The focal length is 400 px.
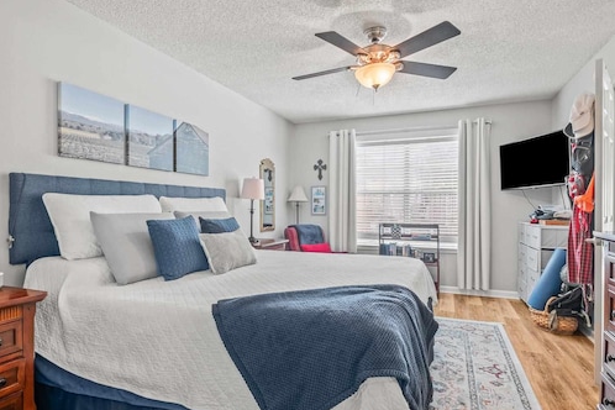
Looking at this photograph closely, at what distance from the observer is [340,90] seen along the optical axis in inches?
176

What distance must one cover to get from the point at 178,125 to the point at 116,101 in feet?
2.34

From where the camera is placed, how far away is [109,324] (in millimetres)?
1801

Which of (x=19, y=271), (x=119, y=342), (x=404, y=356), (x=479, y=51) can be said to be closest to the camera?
(x=404, y=356)

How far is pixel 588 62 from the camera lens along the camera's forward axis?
3.66 m

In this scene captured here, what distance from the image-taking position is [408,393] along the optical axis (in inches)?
53.0

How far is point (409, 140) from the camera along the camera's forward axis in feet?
18.6

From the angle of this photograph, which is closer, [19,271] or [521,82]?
[19,271]

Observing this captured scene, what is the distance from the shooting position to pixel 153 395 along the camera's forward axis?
1.70 metres

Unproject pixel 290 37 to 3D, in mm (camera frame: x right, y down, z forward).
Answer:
(-134, -1313, 3080)

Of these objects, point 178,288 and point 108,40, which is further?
point 108,40

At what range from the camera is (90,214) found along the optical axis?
2243 mm

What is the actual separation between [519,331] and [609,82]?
7.38 feet

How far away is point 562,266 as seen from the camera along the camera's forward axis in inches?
151

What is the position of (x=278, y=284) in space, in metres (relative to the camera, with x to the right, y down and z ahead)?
(-0.16, 0.43, 2.16)

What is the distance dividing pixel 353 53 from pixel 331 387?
7.19 ft

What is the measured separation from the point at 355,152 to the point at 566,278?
310 cm

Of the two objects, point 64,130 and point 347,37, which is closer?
point 64,130

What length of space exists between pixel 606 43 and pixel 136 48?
3766 mm

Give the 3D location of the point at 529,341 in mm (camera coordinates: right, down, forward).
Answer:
(1902, 1172, 3485)

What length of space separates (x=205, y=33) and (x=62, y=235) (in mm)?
1786

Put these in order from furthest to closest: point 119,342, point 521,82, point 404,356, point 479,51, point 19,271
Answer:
point 521,82 → point 479,51 → point 19,271 → point 119,342 → point 404,356

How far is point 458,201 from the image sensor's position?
533 cm
